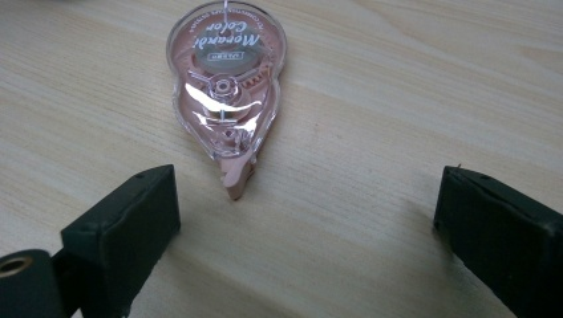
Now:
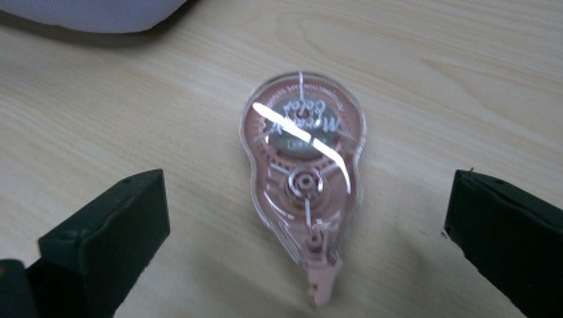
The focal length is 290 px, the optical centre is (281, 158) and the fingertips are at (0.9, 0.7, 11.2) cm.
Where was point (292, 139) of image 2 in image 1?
[212, 53]
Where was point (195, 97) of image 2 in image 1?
[130, 35]
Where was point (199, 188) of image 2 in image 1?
[129, 110]
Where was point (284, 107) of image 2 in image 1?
[207, 28]
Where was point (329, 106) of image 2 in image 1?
[250, 26]
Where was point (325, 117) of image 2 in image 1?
[246, 34]
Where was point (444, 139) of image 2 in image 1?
[364, 61]
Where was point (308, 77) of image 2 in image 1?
[232, 4]
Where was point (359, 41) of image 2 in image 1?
out of view
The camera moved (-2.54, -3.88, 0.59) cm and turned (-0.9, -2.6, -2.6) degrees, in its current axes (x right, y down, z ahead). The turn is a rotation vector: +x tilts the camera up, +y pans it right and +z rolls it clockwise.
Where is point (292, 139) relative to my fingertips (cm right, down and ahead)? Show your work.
Match in image 1: (212, 53)
Lens distortion: small
With the camera's turn undone = (212, 53) rotated by (0.9, 2.6, 2.6) degrees = (230, 46)
Disparity in y = 46 - 139 = -93 px
Pixels from centre = 46 - 158 = -112 px
Depth = (focal length * move down - pixels from centre * move ahead) / disparity = (290 * (-3.88) - (-112) * 0.59) / (-93) = (-1125.2 - (-66.08)) / (-93) = -1059.12 / (-93) = 11.4 cm
Right of the camera = (x - centre x) * depth / focal length = (292 - 281) * 11.4 / 290 = 0.4 cm
Down from the camera = (y - centre y) * depth / focal length = (139 - 158) * 11.4 / 290 = -0.7 cm
Offset = (right, down, depth) - fingertips = (0.4, -0.7, 11.4) - (0.9, 0.7, 11.2) = (-0.5, -1.4, 0.2) cm
Would closing now pinch that exact spot? maybe
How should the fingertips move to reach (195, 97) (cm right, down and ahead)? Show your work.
Match in image 1: (130, 35)
Lens distortion: small
With the camera's turn undone = (130, 35) rotated by (0.9, 2.6, 2.6) degrees = (151, 26)
Disparity in y = 26 - 97 = -71 px
Pixels from centre = 26 - 158 = -132 px
Depth = (focal length * move down - pixels from centre * move ahead) / disparity = (290 * (-3.88) - (-132) * 0.59) / (-71) = (-1125.2 - (-77.88)) / (-71) = -1047.32 / (-71) = 14.8 cm
Right of the camera = (x - centre x) * depth / focal length = (195 - 281) * 14.8 / 290 = -4.4 cm
Down from the camera = (y - centre y) * depth / focal length = (97 - 158) * 14.8 / 290 = -3.1 cm
Offset = (right, down, depth) - fingertips = (-4.4, -3.1, 14.8) - (0.9, 0.7, 11.2) = (-5.3, -3.8, 3.6) cm
Would closing now pinch that exact spot? no
